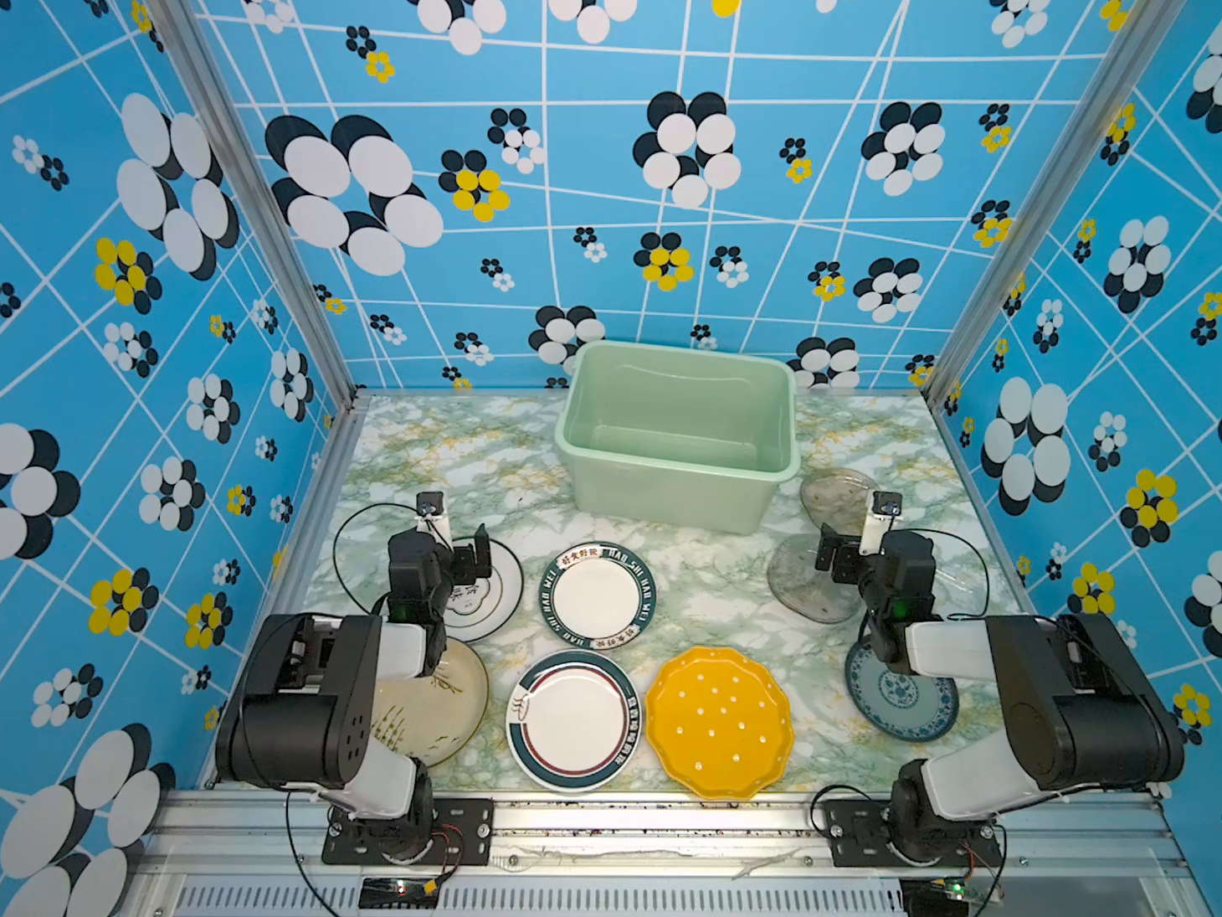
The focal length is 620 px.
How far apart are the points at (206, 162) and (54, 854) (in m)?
0.837
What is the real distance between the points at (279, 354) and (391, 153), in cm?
38.9
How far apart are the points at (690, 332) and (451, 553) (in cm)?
61.6
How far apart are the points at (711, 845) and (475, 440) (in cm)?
73.9
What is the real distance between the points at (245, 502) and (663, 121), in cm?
84.1
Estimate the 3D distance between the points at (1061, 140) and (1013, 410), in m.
0.410
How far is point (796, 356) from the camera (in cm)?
120.5
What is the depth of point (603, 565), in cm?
98.2
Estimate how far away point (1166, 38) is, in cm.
75.5
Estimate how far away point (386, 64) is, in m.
0.823
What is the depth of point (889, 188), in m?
0.949
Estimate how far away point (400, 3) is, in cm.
76.7
